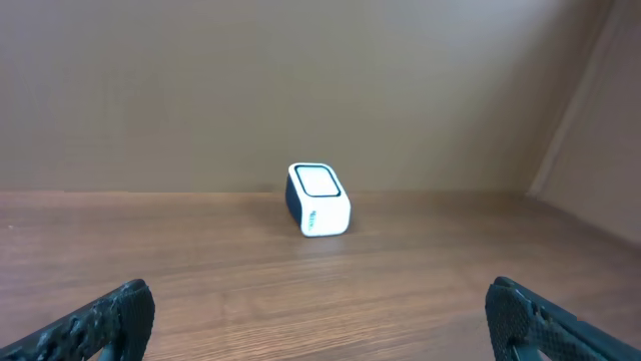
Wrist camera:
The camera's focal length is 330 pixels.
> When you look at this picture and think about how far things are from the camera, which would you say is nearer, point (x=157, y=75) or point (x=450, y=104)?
Point (x=157, y=75)
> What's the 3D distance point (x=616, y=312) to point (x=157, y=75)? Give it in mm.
803 mm
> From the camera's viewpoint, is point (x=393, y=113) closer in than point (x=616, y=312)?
No
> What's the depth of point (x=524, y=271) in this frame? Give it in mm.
555 mm
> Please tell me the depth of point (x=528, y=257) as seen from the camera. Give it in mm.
608 mm
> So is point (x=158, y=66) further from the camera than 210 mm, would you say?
Yes
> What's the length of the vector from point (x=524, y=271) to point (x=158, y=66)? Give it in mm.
694 mm
